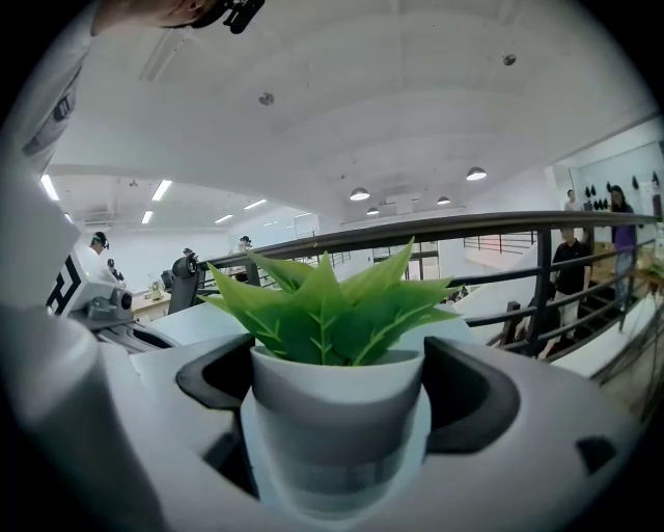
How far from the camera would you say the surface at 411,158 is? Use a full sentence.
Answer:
In this image, the depth of the surface at 411,158 is roughly 409.1 centimeters.
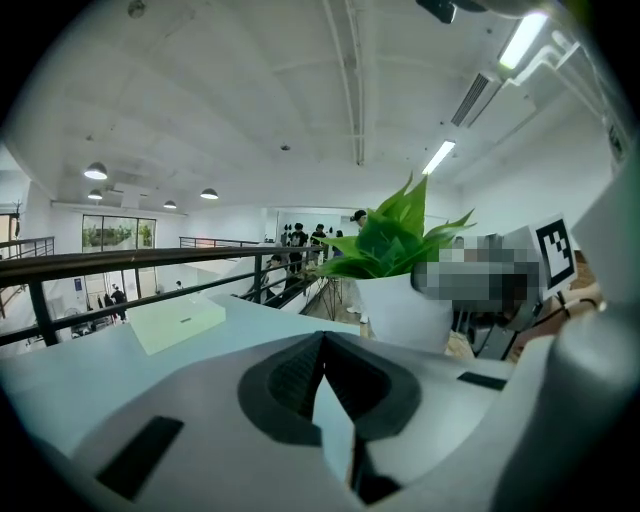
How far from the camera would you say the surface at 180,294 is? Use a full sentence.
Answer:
In this image, the depth of the surface at 180,294 is roughly 60.0 centimeters.
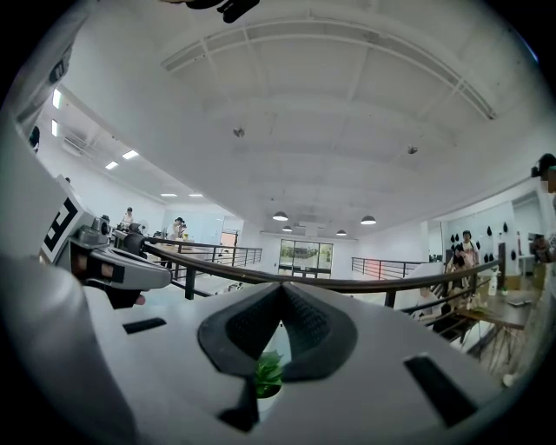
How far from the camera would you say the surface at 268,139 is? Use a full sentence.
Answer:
In this image, the depth of the surface at 268,139 is roughly 294.1 centimeters.
